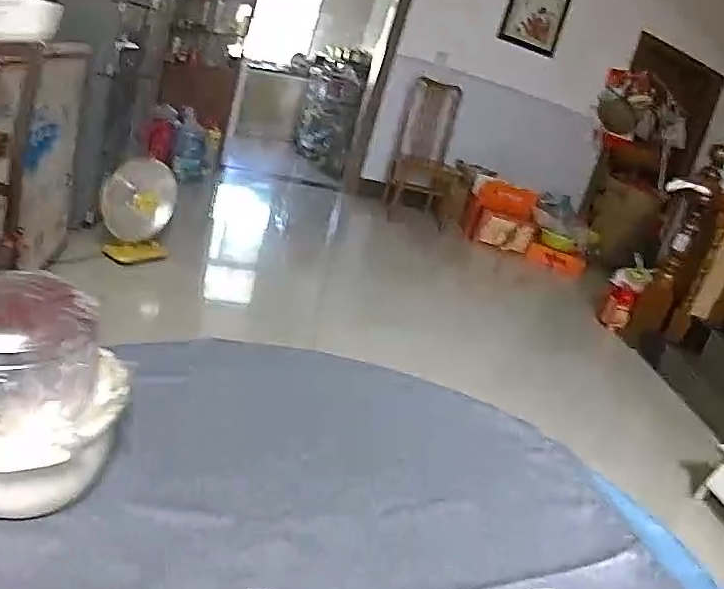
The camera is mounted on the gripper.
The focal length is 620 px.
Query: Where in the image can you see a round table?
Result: column 297, row 482
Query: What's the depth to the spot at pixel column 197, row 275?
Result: 255 cm.
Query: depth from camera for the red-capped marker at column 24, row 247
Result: Not in frame.
